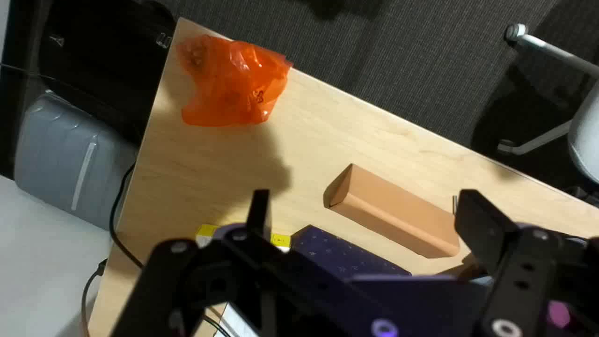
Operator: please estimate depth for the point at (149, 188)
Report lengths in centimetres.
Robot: approximately 49.0 cm
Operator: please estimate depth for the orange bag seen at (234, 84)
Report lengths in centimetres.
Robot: approximately 42.0 cm
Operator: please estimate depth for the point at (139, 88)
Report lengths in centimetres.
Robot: approximately 111.6 cm
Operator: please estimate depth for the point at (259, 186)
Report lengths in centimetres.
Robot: approximately 48.0 cm
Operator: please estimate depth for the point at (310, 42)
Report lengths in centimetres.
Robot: approximately 114.5 cm
